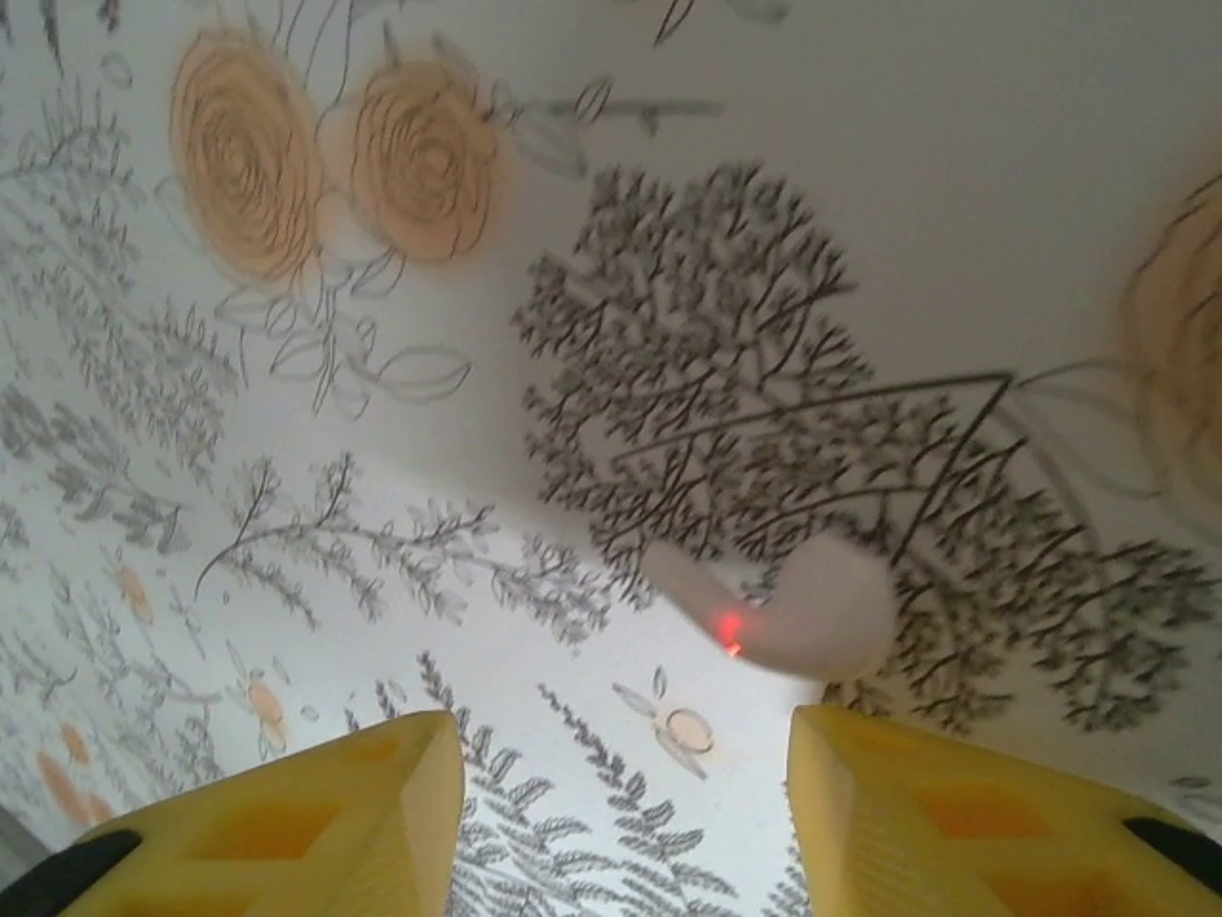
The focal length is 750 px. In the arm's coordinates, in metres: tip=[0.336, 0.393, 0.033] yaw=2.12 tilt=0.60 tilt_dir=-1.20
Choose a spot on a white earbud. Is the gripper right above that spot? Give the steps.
White earbud: at (799, 608)
Spot straight below the gripper: (692, 671)
Gap right in the image ≈ 0.017 m
Gap up in the image ≈ 0.018 m
Image right, in the arm's axes = (cos(yaw), sin(yaw)) = (cos(2.12), sin(2.12)) = (-0.522, 0.853)
Image up, in the arm's axes = (-sin(yaw), cos(yaw)) = (-0.853, -0.522)
Move = gap right × image right + gap up × image up = 0.017 × (-0.522, 0.853) + 0.018 × (-0.853, -0.522) = (-0.024, 0.005) m
Goal = tip + move = (0.336, 0.393) + (-0.024, 0.005) = (0.312, 0.398) m
Distance to move = √((-0.024)² + 0.005²) = 0.025 m
Lined up (within 0.02 m)? 0.025 ≥ 0.02, so no
